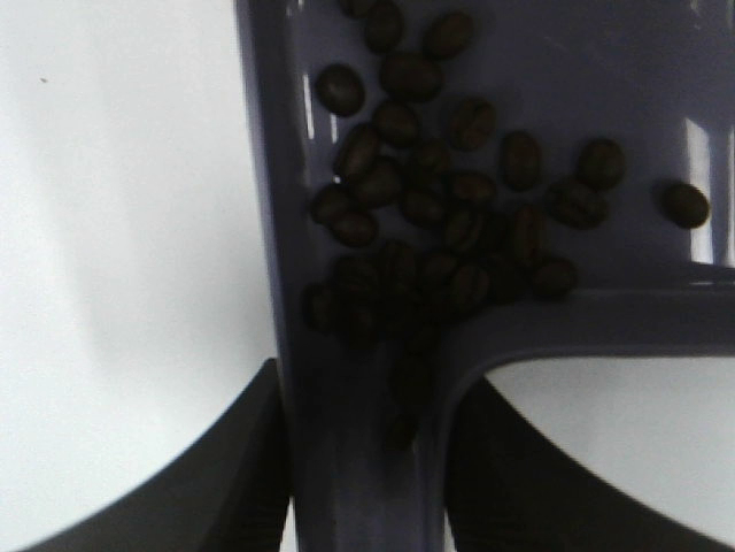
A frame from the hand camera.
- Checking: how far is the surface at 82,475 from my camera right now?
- 14.7 centimetres.
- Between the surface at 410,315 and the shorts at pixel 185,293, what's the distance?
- No shorts in view.
